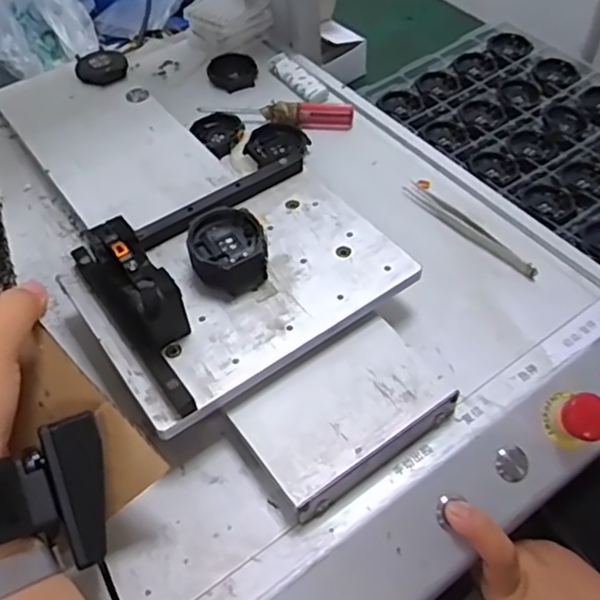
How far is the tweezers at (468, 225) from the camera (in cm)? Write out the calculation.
Edges: (408, 184), (533, 280)
Real span parallel to the image plane: about 12.1 cm
Span in the image = sqrt((533 - 408)^2 + (280 - 184)^2) = 158 px
Focal length: about 640 px
Distance from the camera = focal length * real span / span in the image = 640 * 12.1 / 158 = 49.0 cm
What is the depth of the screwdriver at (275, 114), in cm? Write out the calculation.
Edges: (197, 110), (354, 113)
Real span parallel to the image plane: about 14.2 cm
Span in the image = sqrt((354 - 197)^2 + (113 - 110)^2) = 157 px
Distance from the camera = focal length * real span / span in the image = 640 * 14.2 / 157 = 57.9 cm
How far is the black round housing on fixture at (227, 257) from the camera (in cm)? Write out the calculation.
Edges: (233, 207), (233, 296)
Real span parallel to the image plane: about 5.8 cm
Span in the image = 296 - 207 = 89 px
Distance from the camera = focal length * real span / span in the image = 640 * 5.8 / 89 = 41.7 cm
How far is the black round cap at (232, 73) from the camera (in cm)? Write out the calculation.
Edges: (206, 73), (258, 73)
Real span parallel to the image plane: about 5.1 cm
Span in the image = 258 - 206 = 52 px
Distance from the camera = focal length * real span / span in the image = 640 * 5.1 / 52 = 62.8 cm
